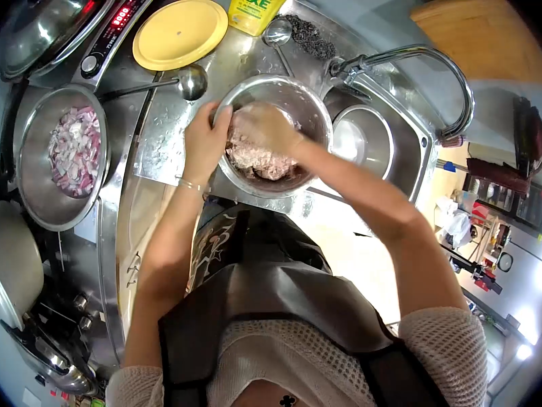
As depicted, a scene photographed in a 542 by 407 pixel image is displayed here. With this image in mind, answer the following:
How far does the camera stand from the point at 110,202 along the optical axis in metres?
0.333

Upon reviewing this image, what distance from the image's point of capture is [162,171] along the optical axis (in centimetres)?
36.1

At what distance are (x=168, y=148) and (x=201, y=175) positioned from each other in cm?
14.1

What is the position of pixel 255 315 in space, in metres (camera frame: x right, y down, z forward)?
(-0.010, 0.077, 0.129)

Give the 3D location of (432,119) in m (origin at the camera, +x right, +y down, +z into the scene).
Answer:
(0.577, -0.301, 0.531)

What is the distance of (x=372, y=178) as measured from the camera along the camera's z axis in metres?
0.268

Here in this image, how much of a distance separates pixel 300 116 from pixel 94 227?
1.634ft

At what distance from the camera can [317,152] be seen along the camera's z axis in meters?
0.298

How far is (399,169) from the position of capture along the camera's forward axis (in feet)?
2.356

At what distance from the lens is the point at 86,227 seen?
1.042 ft

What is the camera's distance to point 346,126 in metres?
0.630

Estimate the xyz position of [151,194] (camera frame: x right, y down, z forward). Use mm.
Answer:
(-394, -32, 608)

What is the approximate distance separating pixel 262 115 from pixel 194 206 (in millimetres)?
168

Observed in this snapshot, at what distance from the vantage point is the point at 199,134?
272 mm

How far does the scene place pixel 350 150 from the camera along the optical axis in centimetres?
64.6

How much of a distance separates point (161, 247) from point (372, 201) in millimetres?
286

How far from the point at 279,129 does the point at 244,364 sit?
293mm
